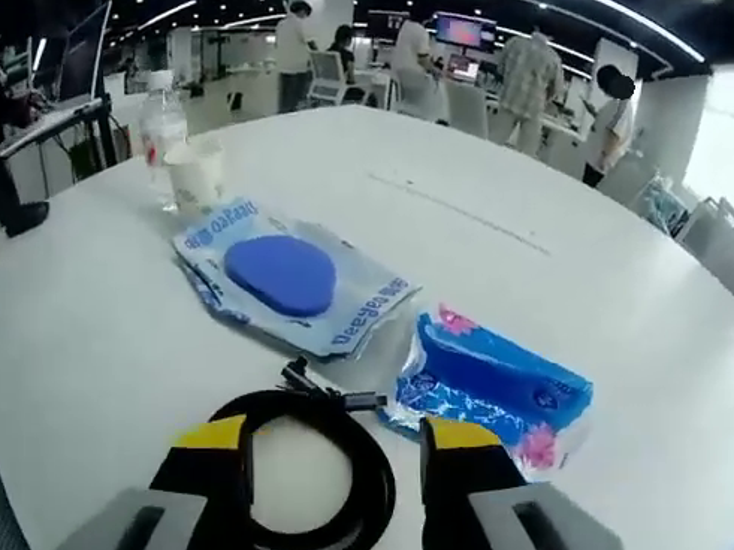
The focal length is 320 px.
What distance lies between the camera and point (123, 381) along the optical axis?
16.1 cm

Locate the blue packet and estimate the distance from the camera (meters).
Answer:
(495, 383), 0.180 meters

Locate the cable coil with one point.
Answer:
(377, 495)

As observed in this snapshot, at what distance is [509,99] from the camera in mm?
2086

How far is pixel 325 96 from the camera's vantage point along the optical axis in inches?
105.21

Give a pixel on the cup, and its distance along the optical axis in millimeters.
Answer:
[196, 172], 268 millimeters

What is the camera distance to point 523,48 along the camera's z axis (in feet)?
5.894

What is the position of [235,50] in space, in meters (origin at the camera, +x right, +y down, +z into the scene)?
(-2.220, -4.079, 4.249)

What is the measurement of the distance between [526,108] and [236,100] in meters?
4.388

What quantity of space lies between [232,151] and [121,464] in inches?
21.44

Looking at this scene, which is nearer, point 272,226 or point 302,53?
point 272,226

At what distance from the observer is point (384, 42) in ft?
9.260

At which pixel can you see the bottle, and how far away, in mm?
(162, 127), 272 mm

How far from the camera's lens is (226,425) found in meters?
0.092

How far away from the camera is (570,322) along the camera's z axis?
0.902 feet

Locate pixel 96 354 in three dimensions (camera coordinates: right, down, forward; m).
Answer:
(-0.204, 0.060, 0.170)

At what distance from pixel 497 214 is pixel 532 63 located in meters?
2.399

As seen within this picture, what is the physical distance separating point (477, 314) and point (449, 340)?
0.088m

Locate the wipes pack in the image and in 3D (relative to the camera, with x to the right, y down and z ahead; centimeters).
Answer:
(295, 284), at (-5.7, 0.8, 24.7)

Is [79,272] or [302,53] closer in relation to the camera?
[79,272]

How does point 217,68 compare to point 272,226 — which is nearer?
point 272,226

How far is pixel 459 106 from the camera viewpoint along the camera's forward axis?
183.6 centimetres
